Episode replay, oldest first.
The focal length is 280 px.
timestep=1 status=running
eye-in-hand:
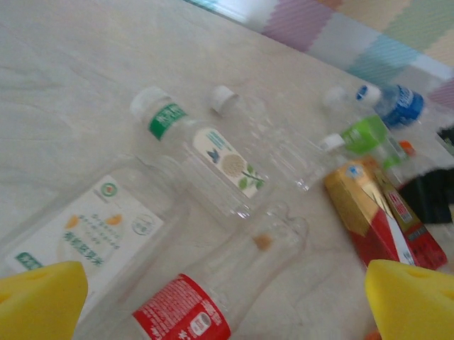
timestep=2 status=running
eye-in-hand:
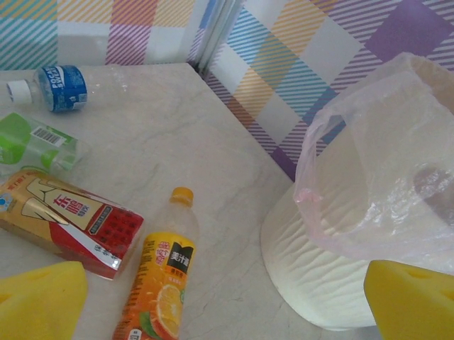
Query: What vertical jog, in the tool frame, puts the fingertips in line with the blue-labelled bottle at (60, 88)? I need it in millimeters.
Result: Up by 7 millimeters
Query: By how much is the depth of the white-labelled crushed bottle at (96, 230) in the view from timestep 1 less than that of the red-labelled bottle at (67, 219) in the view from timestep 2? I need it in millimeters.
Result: 71 millimeters
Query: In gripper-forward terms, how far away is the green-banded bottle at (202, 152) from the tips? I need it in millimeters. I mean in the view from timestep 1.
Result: Around 167 millimeters
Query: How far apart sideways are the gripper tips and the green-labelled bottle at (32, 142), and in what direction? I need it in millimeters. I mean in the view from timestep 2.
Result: Left by 216 millimeters
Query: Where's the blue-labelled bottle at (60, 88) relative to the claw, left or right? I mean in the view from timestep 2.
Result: Left
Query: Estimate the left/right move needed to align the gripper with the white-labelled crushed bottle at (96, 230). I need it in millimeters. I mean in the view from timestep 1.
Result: Left by 92 millimeters
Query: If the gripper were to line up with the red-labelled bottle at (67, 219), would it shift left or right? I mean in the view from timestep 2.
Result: Left
